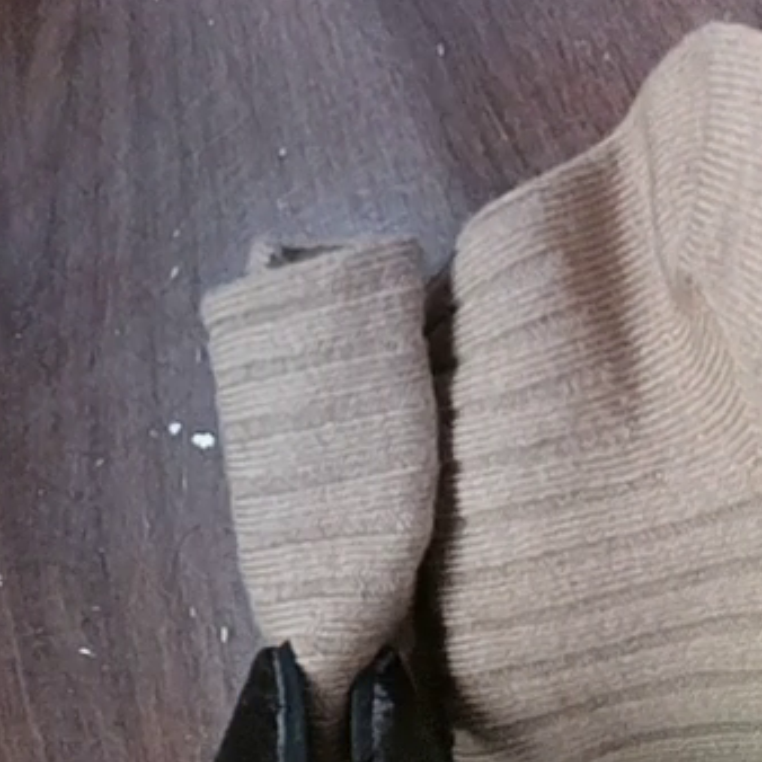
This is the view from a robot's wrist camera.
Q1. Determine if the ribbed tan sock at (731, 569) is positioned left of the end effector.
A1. No.

